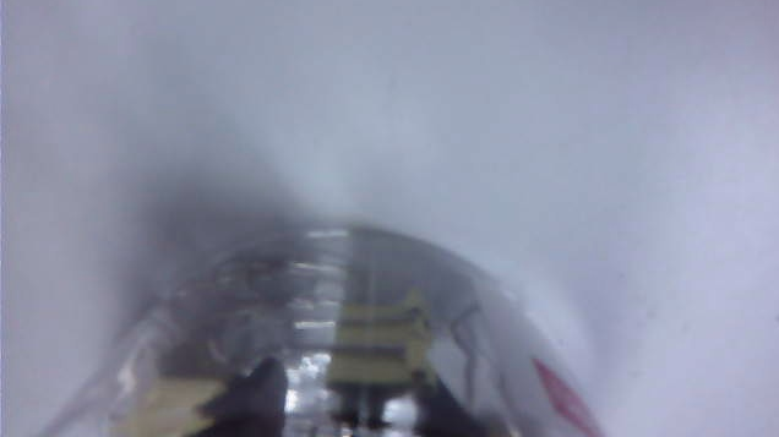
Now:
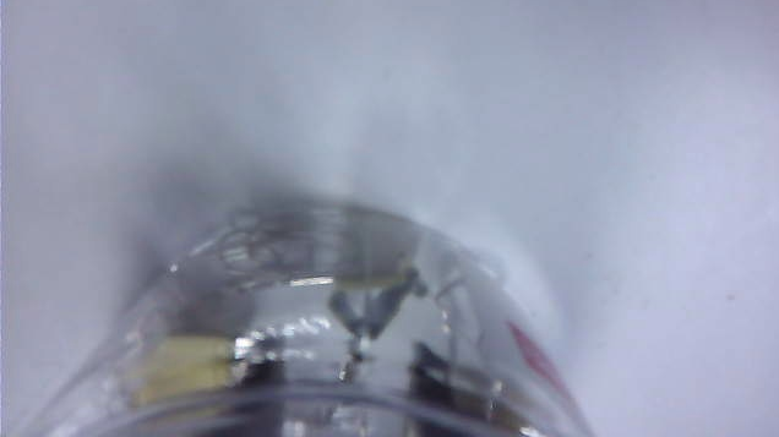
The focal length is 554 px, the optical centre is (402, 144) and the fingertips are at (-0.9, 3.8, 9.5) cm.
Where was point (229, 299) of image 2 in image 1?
[226, 334]
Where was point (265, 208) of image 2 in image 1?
[259, 232]
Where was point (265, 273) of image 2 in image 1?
[262, 305]
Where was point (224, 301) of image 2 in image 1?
[221, 337]
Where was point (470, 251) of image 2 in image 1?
[487, 273]
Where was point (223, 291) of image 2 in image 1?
[219, 325]
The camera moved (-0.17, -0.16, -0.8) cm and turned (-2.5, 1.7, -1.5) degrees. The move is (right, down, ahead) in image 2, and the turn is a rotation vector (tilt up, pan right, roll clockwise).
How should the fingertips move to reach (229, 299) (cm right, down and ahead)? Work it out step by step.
Same point in image 1: (226, 334)
Lens distortion: small
Without the rotation = (226, 334) rotated by (2.5, -1.7, 1.5) degrees = (206, 304)
Disparity in x = 206 - 229 = -23 px
Pixels from centre = 206 - 402 = -196 px
Depth = (focal length · move right - pixels from centre · move ahead) / disparity = (554 · (-0.17) - (-196) · (-0.8)) / (-23) = (-94.18 - 156.8) / (-23) = -250.98 / (-23) = 10.9 cm
Right of the camera = (x - centre x) · depth / focal length = (229 - 402) · 10.9 / 554 = -3.4 cm
Down from the camera = (y - centre y) · depth / focal length = (299 - 144) · 10.9 / 554 = 3.0 cm
Offset = (right, down, depth) - fingertips = (-3.4, 3.0, 10.9) - (-0.9, 3.8, 9.5) = (-2.5, -0.8, 1.4) cm
If I closed now, would that point be between the fingertips? no
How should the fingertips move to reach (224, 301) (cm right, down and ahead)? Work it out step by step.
Same point in image 1: (221, 337)
Lens distortion: small
Without the rotation = (221, 337) rotated by (2.5, -1.7, 1.5) degrees = (201, 307)
Disparity in x = 201 - 224 = -23 px
Pixels from centre = 201 - 402 = -201 px
Depth = (focal length · move right - pixels from centre · move ahead) / disparity = (554 · (-0.17) - (-201) · (-0.8)) / (-23) = (-94.18 - 160.8) / (-23) = -254.98 / (-23) = 11.1 cm
Right of the camera = (x - centre x) · depth / focal length = (224 - 402) · 11.1 / 554 = -3.6 cm
Down from the camera = (y - centre y) · depth / focal length = (301 - 144) · 11.1 / 554 = 3.1 cm
Offset = (right, down, depth) - fingertips = (-3.6, 3.1, 11.1) - (-0.9, 3.8, 9.5) = (-2.7, -0.7, 1.6) cm
If I closed now, would that point be between the fingertips? no
